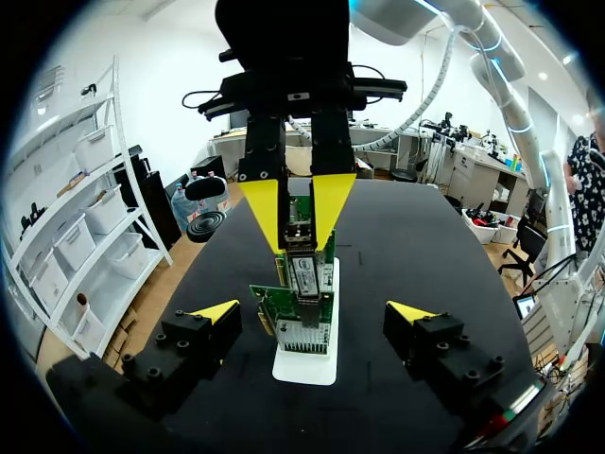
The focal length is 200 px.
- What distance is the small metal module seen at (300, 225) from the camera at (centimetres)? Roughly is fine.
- 11 centimetres
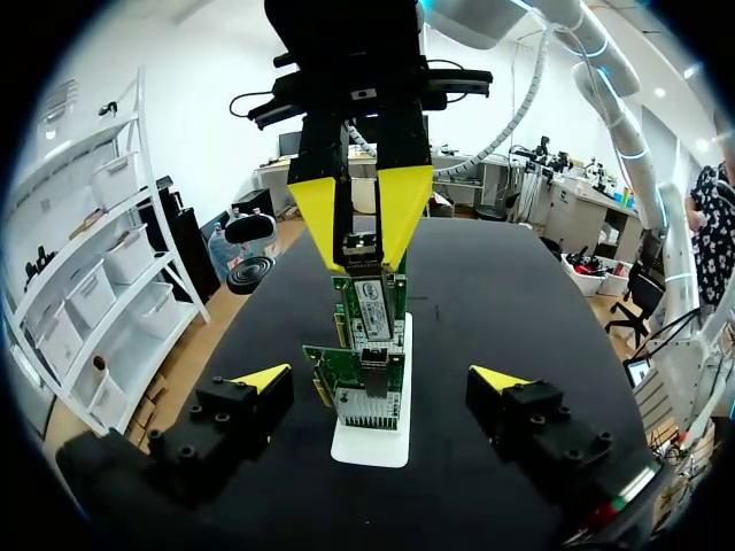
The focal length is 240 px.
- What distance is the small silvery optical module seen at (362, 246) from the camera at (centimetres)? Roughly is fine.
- 9 centimetres
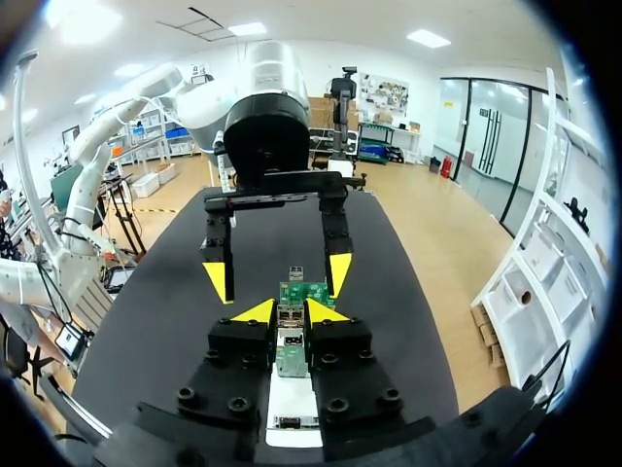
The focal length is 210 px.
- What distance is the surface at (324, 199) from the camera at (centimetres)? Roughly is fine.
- 18 centimetres
